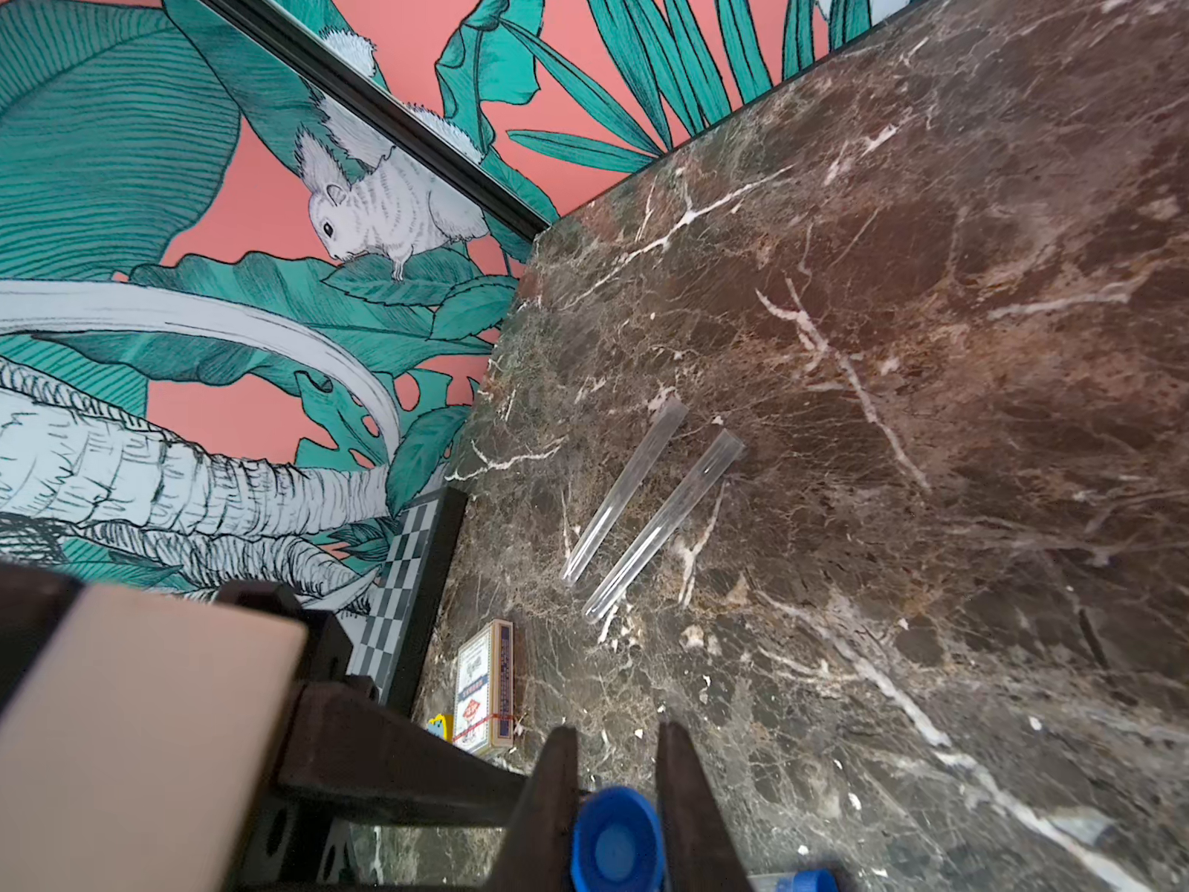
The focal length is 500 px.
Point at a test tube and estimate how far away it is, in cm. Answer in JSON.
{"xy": [673, 413], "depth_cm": 33.7}
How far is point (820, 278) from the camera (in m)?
0.287
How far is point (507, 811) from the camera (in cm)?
7.0
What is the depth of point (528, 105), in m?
0.539
